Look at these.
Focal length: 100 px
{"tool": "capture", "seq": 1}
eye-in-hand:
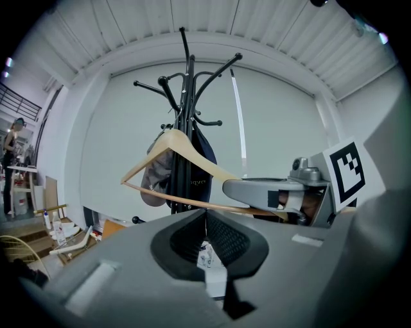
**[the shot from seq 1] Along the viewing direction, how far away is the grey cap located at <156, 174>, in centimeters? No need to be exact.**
27 centimetres

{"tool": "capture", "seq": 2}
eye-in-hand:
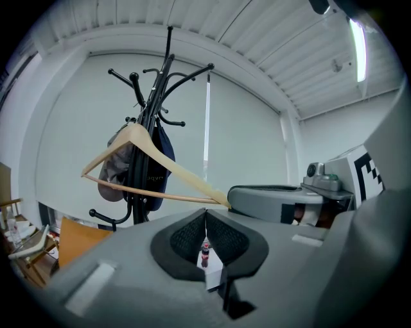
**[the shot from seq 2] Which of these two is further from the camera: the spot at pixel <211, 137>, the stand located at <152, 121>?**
The spot at pixel <211, 137>

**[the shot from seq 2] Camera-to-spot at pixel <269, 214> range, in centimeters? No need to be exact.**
8 centimetres

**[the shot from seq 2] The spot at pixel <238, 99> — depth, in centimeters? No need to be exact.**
115 centimetres

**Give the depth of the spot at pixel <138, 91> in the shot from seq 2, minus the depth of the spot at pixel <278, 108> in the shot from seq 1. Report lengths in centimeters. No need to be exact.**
-70 centimetres

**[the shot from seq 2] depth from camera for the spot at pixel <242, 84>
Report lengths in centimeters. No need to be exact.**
122 centimetres

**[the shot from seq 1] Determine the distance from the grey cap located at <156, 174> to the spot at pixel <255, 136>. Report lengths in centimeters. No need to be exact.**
84 centimetres

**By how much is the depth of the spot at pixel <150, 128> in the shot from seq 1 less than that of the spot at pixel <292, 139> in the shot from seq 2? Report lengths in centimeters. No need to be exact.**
77 centimetres

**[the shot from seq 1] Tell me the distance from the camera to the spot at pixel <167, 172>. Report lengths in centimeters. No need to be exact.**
28 centimetres

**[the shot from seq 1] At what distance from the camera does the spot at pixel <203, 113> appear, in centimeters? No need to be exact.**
79 centimetres

